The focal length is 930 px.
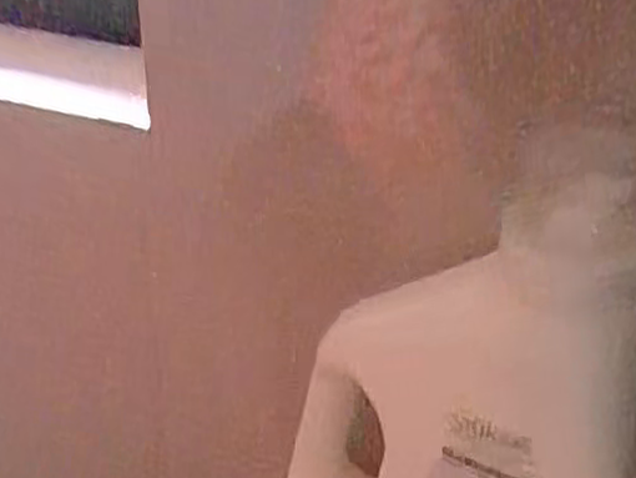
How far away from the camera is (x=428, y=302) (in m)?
0.41

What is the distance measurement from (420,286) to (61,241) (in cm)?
31.7

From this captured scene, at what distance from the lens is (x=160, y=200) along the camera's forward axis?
1.882 ft

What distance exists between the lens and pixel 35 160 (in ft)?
1.95

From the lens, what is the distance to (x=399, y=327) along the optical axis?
1.386 feet

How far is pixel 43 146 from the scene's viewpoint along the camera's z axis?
0.58 m

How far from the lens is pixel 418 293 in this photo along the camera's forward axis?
0.41 metres

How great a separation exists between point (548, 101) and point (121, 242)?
0.36 m

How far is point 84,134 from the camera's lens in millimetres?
554

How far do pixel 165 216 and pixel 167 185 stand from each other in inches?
1.46

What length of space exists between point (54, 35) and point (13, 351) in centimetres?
23.9

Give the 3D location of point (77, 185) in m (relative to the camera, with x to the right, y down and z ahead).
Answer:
(-0.153, -0.033, 0.594)

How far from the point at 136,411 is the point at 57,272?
0.449ft

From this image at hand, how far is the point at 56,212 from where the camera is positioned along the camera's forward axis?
621 millimetres

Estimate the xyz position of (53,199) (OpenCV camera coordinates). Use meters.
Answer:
(-0.175, -0.025, 0.615)

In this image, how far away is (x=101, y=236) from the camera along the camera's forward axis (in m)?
0.62

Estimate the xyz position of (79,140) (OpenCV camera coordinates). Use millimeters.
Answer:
(-142, -57, 559)
